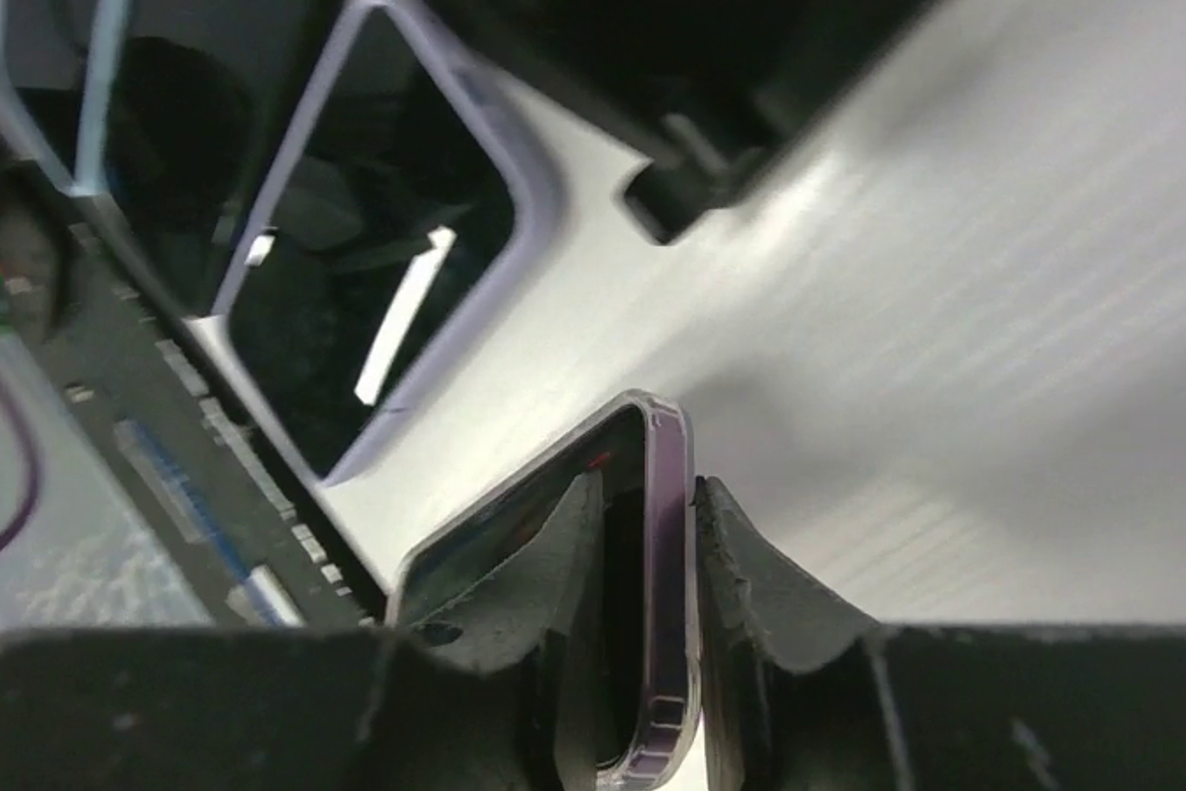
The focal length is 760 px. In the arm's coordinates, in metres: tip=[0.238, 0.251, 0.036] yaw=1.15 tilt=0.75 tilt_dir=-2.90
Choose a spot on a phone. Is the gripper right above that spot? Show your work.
Phone: at (631, 442)
Going straight down, the gripper lands at: (728, 437)
Offset right in the picture ≈ -0.004 m
Offset up in the picture ≈ 0.010 m
Picture right, in the arm's axes = (cos(yaw), sin(yaw)) = (cos(1.15), sin(1.15)) = (0.408, 0.913)
Picture up, in the arm's axes = (-sin(yaw), cos(yaw)) = (-0.913, 0.408)
Move = offset right × picture right + offset up × picture up = -0.004 × (0.408, 0.913) + 0.010 × (-0.913, 0.408) = (-0.011, 0.000) m
New position = tip + move = (0.238, 0.251) + (-0.011, 0.000) = (0.227, 0.251) m
Length of the move = √((-0.011)² + 0.000²) = 0.011 m
Lined up (within 0.02 m)? 0.011 < 0.02, so yes
